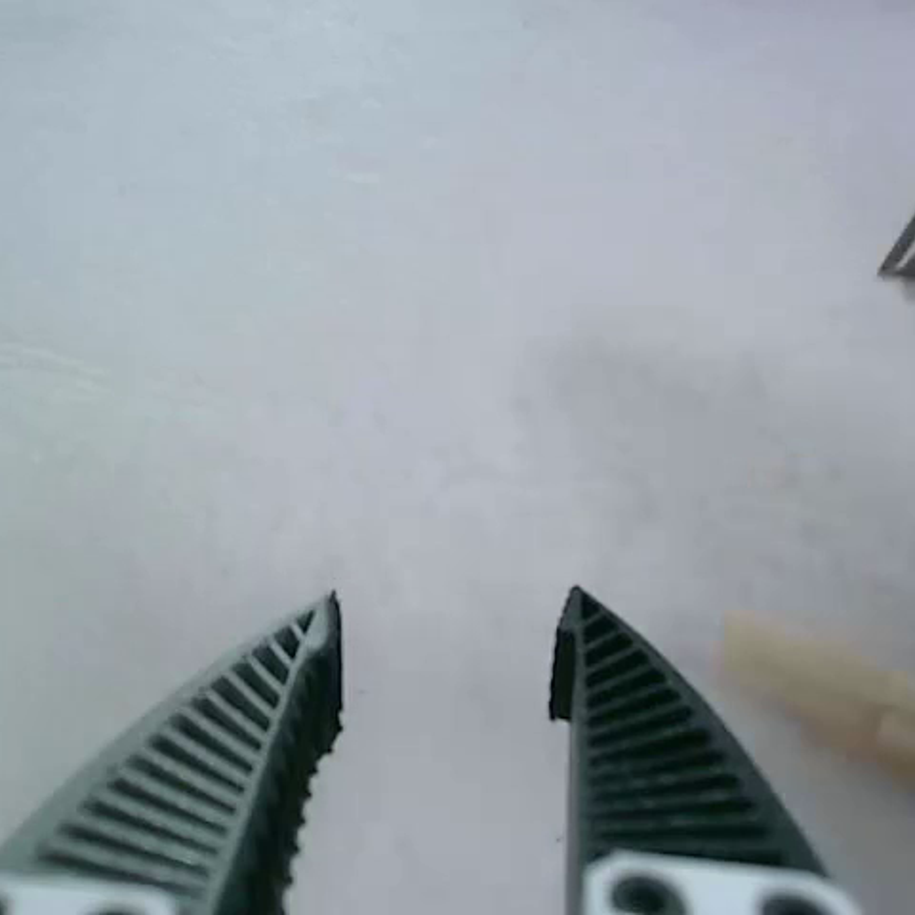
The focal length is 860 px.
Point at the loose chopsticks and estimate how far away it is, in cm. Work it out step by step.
Pixel: (849, 685)
Edge pixels: (847, 755), (882, 666)
Size in the image = sqrt((882 - 847)^2 + (755 - 666)^2) = 96 px
True size ≈ 2.1 cm
Distance from the camera = focal length * true size / size in the image = 860 * 2.1 / 96 = 18.8 cm
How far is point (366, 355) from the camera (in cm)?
24.1
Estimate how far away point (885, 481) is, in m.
0.207
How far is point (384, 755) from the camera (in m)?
0.193
